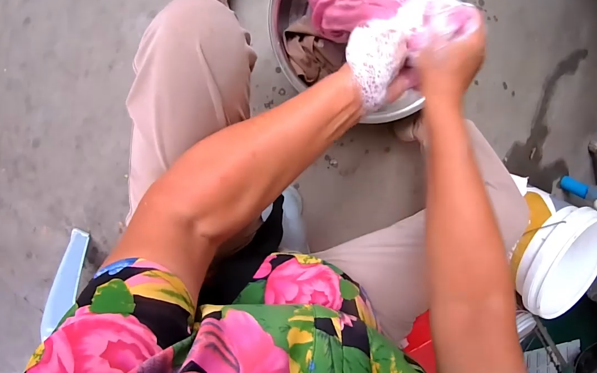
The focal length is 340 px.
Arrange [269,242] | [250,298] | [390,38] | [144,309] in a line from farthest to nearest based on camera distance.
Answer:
[269,242] > [250,298] > [390,38] > [144,309]

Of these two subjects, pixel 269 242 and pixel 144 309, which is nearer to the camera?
pixel 144 309

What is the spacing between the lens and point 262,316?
23.7 centimetres

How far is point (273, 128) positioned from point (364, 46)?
11.4 centimetres

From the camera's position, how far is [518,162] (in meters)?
0.886

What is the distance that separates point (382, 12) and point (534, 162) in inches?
35.40

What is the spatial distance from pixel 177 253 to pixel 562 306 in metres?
0.905

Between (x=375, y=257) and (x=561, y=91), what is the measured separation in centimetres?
92.0

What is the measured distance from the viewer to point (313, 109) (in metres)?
0.291

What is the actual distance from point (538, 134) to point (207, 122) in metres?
1.025

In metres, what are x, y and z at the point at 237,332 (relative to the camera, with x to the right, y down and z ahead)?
(-0.043, 0.095, 0.210)

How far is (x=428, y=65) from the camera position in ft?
0.952

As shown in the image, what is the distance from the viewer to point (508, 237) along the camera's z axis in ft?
1.284

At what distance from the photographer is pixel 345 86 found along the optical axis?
294mm

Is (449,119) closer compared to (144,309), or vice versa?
(144,309)

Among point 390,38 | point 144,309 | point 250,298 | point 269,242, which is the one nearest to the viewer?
point 144,309

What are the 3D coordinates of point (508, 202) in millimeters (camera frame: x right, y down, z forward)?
(284, 23, 404)

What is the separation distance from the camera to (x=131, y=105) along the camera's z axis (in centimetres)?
26.9

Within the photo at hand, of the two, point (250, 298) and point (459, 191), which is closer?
point (459, 191)

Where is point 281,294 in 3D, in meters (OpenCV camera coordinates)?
(-0.019, 0.108, 0.335)

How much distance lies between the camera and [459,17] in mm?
268

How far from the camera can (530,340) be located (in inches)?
41.26

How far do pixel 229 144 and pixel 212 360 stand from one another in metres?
0.163
